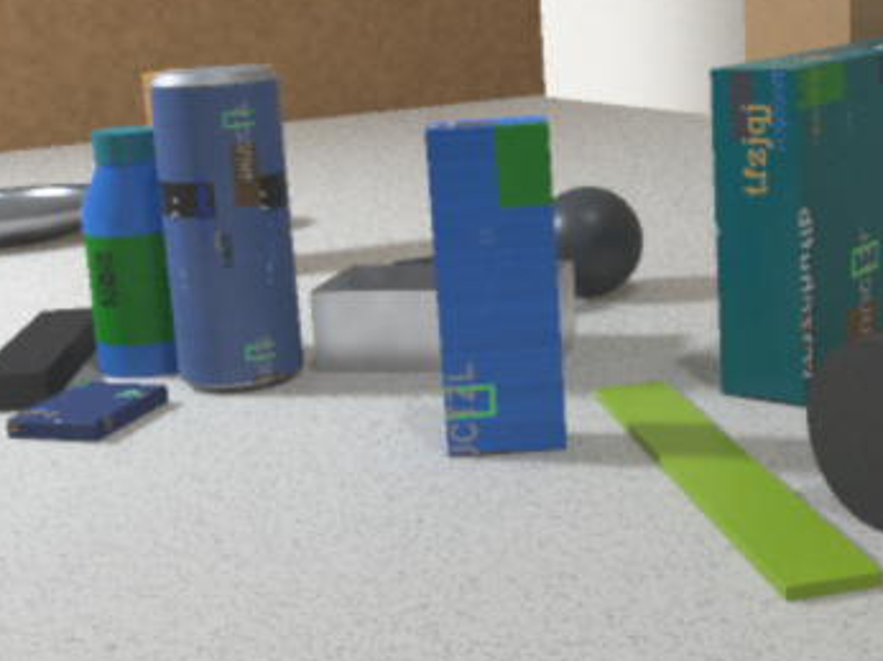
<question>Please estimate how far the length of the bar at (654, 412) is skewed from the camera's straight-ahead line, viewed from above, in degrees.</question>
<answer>about 8 deg</answer>
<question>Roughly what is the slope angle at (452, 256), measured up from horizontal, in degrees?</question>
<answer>about 90 deg</answer>
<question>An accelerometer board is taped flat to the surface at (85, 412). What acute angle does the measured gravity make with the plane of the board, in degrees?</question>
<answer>about 89 deg</answer>
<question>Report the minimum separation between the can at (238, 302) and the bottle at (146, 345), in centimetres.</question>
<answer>about 0.8 centimeters</answer>
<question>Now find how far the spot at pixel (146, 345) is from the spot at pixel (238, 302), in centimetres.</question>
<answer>about 6.6 centimeters</answer>
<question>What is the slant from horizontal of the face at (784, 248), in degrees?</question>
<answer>about 90 deg</answer>
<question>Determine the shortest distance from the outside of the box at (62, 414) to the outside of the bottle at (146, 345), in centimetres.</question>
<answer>about 2.9 centimeters</answer>
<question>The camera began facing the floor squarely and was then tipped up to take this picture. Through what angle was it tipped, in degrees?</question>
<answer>about 76 deg</answer>
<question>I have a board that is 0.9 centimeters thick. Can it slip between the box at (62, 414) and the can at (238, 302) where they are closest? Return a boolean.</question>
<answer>true</answer>
